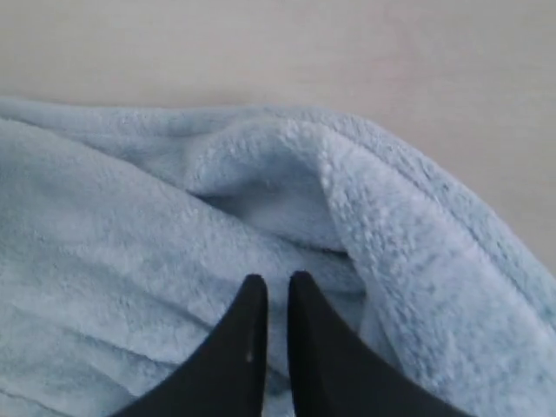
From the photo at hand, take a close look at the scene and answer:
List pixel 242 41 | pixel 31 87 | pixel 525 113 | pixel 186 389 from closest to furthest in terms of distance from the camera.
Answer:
pixel 186 389 → pixel 525 113 → pixel 242 41 → pixel 31 87

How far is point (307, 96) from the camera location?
0.221m

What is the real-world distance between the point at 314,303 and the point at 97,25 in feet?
0.955

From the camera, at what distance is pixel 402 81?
0.199 meters

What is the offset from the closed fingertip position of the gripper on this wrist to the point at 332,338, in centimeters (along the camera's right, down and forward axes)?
(1.1, -0.3, -3.6)

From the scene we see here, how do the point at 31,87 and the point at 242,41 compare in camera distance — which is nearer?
the point at 242,41

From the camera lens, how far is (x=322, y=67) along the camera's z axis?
0.722 ft

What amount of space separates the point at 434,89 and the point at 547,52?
4.4 cm

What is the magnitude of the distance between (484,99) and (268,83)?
0.353 feet

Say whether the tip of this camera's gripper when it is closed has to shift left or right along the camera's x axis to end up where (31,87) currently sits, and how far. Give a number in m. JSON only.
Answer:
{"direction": "left", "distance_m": 0.190}

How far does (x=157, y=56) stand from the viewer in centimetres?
27.7

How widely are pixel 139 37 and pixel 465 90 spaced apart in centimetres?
20.9

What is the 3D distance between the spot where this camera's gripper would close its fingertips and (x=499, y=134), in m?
0.121

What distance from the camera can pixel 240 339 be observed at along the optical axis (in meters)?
0.083

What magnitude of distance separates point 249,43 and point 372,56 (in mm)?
74

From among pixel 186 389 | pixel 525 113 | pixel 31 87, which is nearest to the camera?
pixel 186 389

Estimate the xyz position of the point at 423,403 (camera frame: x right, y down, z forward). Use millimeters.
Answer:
(21, 31, 63)

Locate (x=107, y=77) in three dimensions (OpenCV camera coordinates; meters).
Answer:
(-0.116, -0.078, 0.296)

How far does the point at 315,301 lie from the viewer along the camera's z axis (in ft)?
0.326

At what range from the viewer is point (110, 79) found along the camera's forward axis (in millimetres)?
295

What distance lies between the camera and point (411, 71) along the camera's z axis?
0.651ft

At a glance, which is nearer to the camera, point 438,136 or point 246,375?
point 246,375

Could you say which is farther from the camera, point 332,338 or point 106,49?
point 106,49

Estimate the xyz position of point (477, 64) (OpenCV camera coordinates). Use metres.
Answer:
(0.086, -0.054, 0.185)

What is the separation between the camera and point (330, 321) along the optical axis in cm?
9.1

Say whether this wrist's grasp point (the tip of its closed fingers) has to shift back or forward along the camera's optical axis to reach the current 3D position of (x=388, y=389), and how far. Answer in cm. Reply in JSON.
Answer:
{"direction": "back", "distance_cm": 5.3}
